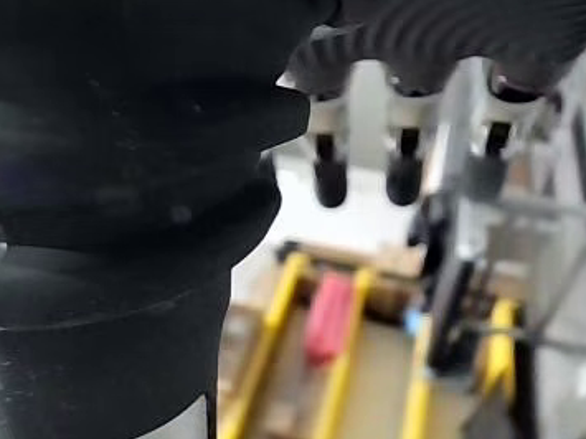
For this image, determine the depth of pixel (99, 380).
0.068 m
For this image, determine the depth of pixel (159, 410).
0.075 m
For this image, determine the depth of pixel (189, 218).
0.063 m
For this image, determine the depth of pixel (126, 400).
0.071 m
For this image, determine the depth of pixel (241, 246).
0.069 m
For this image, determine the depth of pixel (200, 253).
0.064 m
